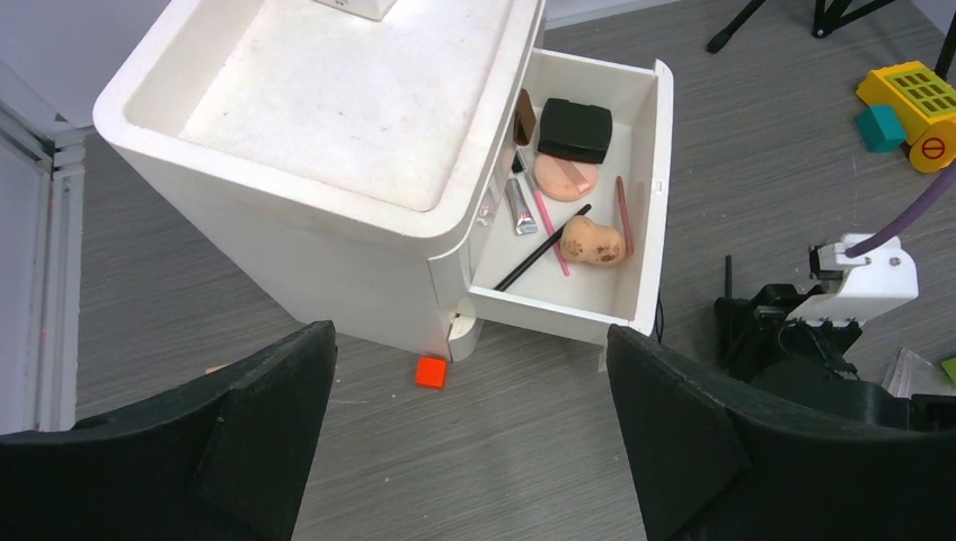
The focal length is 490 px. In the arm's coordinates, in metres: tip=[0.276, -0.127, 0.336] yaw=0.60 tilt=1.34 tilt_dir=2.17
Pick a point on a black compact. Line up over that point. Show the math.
Black compact: pixel (575, 126)
Spot straight below the gripper: (475, 454)
Gap right in the image ≈ 0.092 m
Gap up in the image ≈ 0.269 m
Image right, in the arm's axes = (cos(yaw), sin(yaw)) = (cos(0.60), sin(0.60)) = (0.825, 0.565)
Image up, in the arm's axes = (-sin(yaw), cos(yaw)) = (-0.565, 0.825)
Move = gap right × image right + gap up × image up = 0.092 × (0.825, 0.565) + 0.269 × (-0.565, 0.825) = (-0.076, 0.274) m
Target = tip + move = (0.276, -0.127) + (-0.076, 0.274) = (0.200, 0.147) m
Distance to move = √((-0.076)² + 0.274²) = 0.284 m
Already lined up (within 0.02 m)? 0.284 ≥ 0.02, so no
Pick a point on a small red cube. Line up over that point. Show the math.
Small red cube: pixel (433, 366)
Spot straight below the gripper: (475, 454)
Gap right in the image ≈ -0.037 m
Gap up in the image ≈ 0.073 m
Image right, in the arm's axes = (cos(yaw), sin(yaw)) = (cos(0.60), sin(0.60)) = (0.825, 0.565)
Image up, in the arm's axes = (-sin(yaw), cos(yaw)) = (-0.565, 0.825)
Move = gap right × image right + gap up × image up = -0.037 × (0.825, 0.565) + 0.073 × (-0.565, 0.825) = (-0.072, 0.039) m
Target = tip + move = (0.276, -0.127) + (-0.072, 0.039) = (0.204, -0.088) m
Distance to move = √((-0.072)² + 0.039²) = 0.082 m
Already lined up (within 0.02 m)? 0.082 ≥ 0.02, so no
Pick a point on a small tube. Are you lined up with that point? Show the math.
Small tube: pixel (525, 225)
Spot straight below the gripper: (475, 454)
Gap right in the image ≈ 0.045 m
Gap up in the image ≈ 0.179 m
Image right, in the arm's axes = (cos(yaw), sin(yaw)) = (cos(0.60), sin(0.60)) = (0.825, 0.565)
Image up, in the arm's axes = (-sin(yaw), cos(yaw)) = (-0.565, 0.825)
Move = gap right × image right + gap up × image up = 0.045 × (0.825, 0.565) + 0.179 × (-0.565, 0.825) = (-0.064, 0.173) m
Target = tip + move = (0.276, -0.127) + (-0.064, 0.173) = (0.212, 0.046) m
Distance to move = √((-0.064)² + 0.173²) = 0.184 m
Lined up (within 0.02 m)? 0.184 ≥ 0.02, so no
